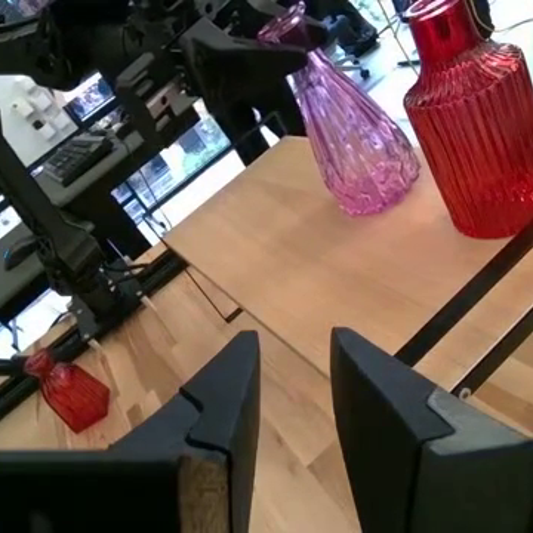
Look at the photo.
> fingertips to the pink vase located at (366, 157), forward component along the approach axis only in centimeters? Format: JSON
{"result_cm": 24.8}
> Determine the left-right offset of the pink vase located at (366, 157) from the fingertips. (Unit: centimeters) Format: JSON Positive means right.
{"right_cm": 7.1}
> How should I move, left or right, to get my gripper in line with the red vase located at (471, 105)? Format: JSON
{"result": "right"}
